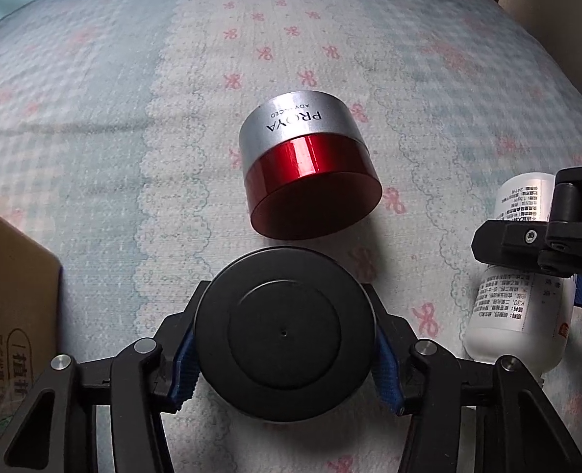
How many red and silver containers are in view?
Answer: just one
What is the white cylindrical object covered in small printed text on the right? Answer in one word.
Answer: bottle
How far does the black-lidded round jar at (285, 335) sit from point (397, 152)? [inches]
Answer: 4.8
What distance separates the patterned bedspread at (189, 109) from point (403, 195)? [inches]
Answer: 5.0
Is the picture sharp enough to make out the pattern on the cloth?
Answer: Yes, the pattern on the cloth is clear enough to make out.
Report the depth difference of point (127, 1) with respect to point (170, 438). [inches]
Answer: 5.1
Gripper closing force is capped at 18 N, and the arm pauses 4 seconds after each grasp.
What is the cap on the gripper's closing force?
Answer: 18 N
